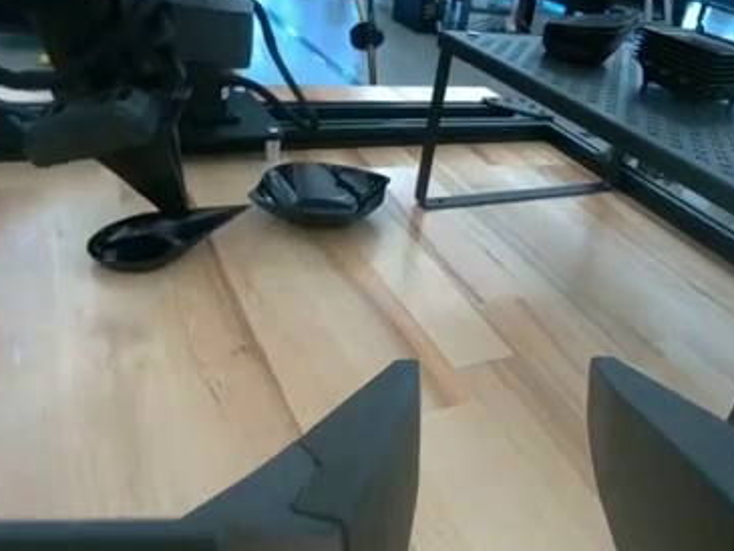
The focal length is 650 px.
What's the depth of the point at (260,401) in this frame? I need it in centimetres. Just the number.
32.5
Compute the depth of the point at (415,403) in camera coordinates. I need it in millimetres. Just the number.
88
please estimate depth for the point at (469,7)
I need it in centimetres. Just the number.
457.4
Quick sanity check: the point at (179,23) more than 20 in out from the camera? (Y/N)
N
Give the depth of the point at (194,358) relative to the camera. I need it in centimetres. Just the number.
34.7
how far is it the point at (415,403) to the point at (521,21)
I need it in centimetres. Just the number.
466.8
